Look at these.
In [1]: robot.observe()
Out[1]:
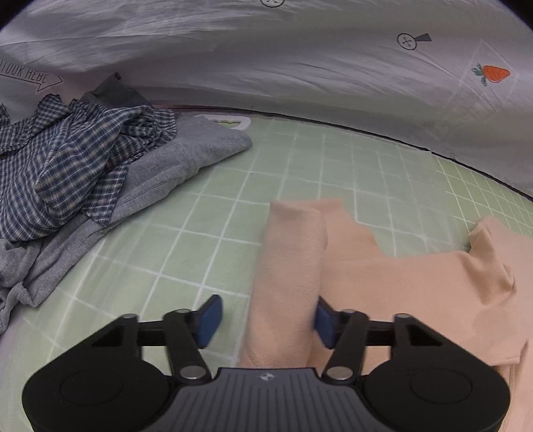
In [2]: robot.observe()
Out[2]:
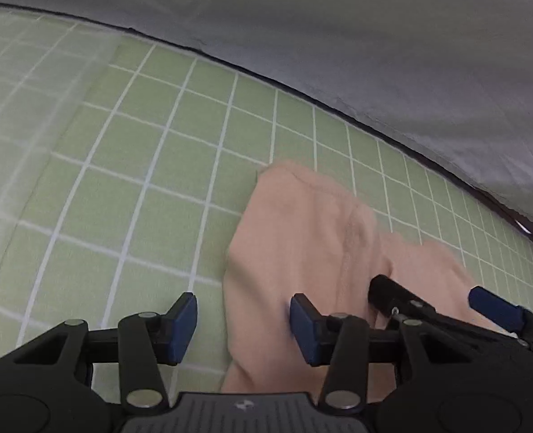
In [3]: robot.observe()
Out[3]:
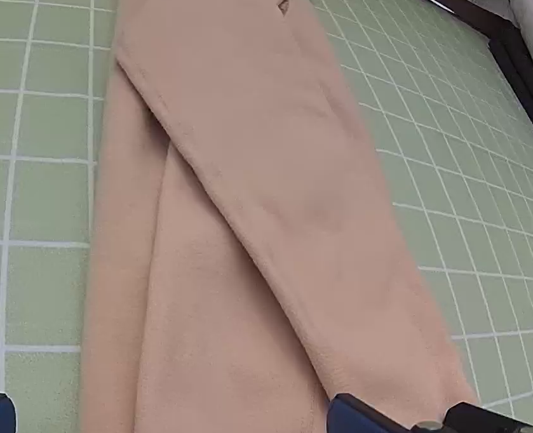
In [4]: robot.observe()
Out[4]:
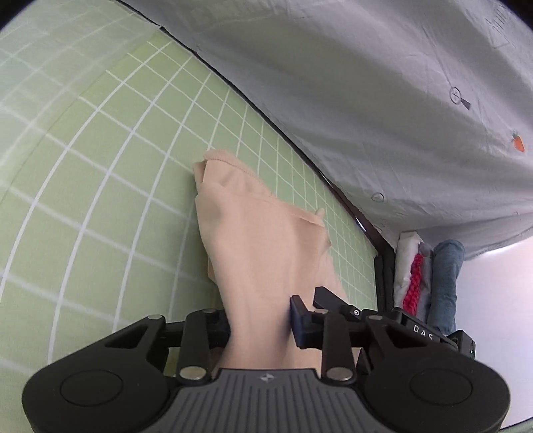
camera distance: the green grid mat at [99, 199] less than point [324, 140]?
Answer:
yes
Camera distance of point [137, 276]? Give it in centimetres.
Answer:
15
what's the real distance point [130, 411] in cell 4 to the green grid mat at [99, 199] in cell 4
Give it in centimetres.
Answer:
14
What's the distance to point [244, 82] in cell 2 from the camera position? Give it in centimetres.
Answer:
27
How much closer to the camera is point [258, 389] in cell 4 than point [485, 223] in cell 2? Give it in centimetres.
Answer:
32
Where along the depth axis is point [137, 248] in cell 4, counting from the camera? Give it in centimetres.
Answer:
15
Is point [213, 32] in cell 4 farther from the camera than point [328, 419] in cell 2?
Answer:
yes
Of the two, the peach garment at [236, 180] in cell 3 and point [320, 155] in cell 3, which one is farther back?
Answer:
point [320, 155] in cell 3
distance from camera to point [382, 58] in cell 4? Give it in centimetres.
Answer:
23
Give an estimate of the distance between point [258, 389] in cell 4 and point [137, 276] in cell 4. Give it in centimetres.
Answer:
13
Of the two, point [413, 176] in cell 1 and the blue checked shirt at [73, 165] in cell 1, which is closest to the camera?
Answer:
blue checked shirt at [73, 165] in cell 1
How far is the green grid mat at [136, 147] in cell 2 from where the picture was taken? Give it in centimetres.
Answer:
19
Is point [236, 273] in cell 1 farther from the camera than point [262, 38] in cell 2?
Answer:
no
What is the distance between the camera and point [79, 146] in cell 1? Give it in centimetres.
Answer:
19
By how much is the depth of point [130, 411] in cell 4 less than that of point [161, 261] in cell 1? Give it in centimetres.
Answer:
15
